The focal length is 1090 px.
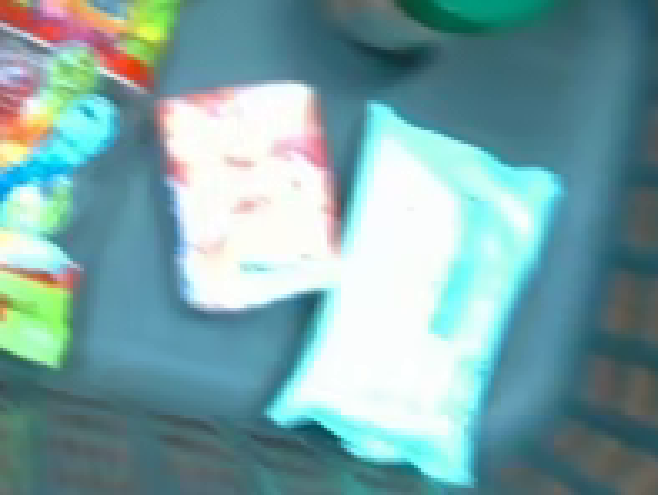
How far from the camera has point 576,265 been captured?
1.471 feet

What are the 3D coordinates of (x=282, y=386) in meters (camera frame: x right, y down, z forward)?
(-0.017, 0.050, 0.406)

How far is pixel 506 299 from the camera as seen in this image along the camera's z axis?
41.8cm

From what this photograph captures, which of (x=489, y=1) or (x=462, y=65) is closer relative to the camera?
(x=489, y=1)

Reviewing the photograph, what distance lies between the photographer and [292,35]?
40.7 centimetres

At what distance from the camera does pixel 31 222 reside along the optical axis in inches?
14.22

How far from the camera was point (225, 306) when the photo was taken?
1.245ft

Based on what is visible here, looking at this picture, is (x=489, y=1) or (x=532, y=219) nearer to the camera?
(x=489, y=1)

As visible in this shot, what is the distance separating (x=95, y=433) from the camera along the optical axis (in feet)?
1.101

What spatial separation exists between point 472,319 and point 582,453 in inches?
2.64

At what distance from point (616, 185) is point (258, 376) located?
0.167m

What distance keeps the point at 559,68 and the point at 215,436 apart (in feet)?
0.674

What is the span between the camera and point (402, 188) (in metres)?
0.399

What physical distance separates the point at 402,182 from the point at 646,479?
13.5 cm

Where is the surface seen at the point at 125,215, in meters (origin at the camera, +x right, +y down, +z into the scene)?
(-0.072, -0.012, 0.387)

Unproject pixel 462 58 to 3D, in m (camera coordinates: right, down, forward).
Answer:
(0.054, -0.076, 0.430)

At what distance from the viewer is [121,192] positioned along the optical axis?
1.261ft

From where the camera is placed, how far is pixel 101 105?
36.7 cm

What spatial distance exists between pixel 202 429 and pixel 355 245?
3.27 inches

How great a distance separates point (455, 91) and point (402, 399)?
0.405ft
